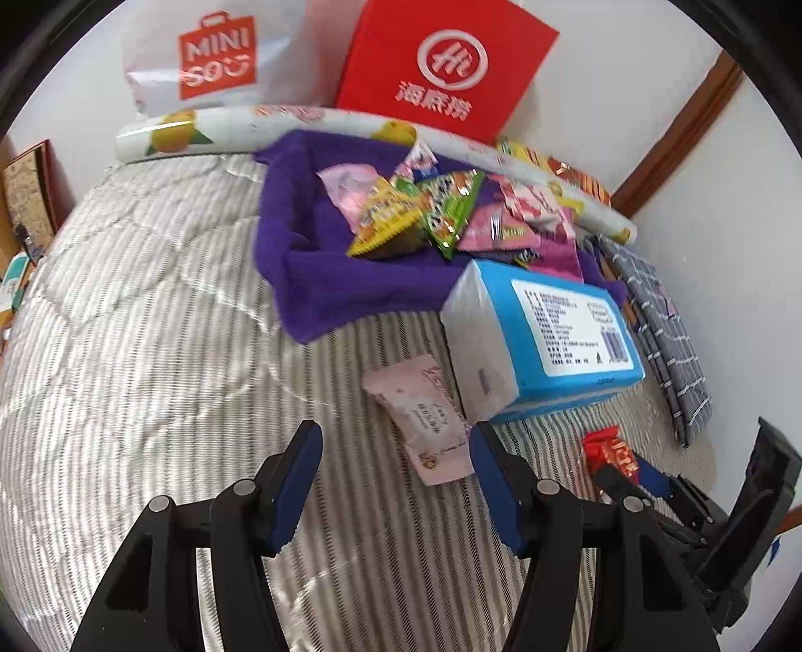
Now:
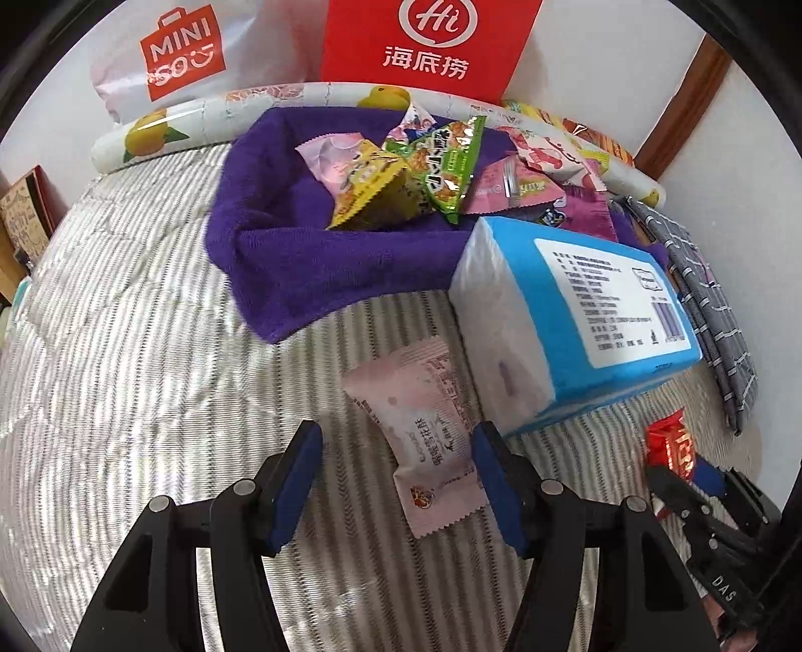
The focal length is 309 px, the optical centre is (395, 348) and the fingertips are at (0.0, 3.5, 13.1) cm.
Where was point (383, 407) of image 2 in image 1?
[393, 395]
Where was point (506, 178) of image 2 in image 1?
[492, 223]
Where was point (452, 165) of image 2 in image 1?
[452, 210]
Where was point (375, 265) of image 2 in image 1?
[390, 289]
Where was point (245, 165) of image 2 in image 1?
[284, 189]
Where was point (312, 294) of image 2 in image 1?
[337, 307]
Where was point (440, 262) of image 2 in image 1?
[437, 291]
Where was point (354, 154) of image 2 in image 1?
[370, 188]
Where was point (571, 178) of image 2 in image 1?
[547, 225]
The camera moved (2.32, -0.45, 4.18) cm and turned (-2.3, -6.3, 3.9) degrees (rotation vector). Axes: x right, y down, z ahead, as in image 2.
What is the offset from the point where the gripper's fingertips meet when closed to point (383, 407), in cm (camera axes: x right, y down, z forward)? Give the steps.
In image 1: (393, 395)
Lens distortion: small
Corrected for the turn = (393, 395) rotated by (2.3, 6.3, -3.9) degrees = (430, 381)
Disparity in x = 430 - 383 = 47 px
Pixels from centre = 430 - 395 = 35 px
Depth = (focal length × move right - pixels from centre × move ahead) / disparity = (309 × 2.32 - 35 × 4.18) / 47 = (716.88 - 146.3) / 47 = 570.58 / 47 = 12.1 cm
Right of the camera = (x - centre x) × depth / focal length = (383 - 395) × 12.1 / 309 = -0.5 cm
Down from the camera = (y - centre y) × depth / focal length = (407 - 348) × 12.1 / 309 = 2.3 cm
From the fingertips = (right, down, depth) - fingertips = (-0.5, 2.3, 12.1) - (0.0, 3.5, 13.1) = (-0.5, -1.2, -1.0) cm
Between the fingers? maybe
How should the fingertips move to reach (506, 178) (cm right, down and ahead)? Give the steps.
In image 1: (492, 223)
Lens distortion: too large to triangulate
Depth by eye ≈ 17.1 cm
Right of the camera ≈ 7.3 cm
Down from the camera ≈ -11.1 cm
From the fingertips = (right, down, depth) - fingertips = (7.3, -11.1, 17.1) - (0.0, 3.5, 13.1) = (7.3, -14.6, 4.0) cm
Between the fingers? no
